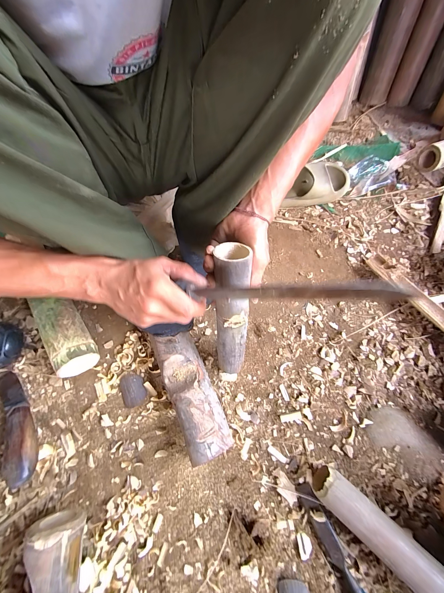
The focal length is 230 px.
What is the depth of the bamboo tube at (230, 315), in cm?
35.7
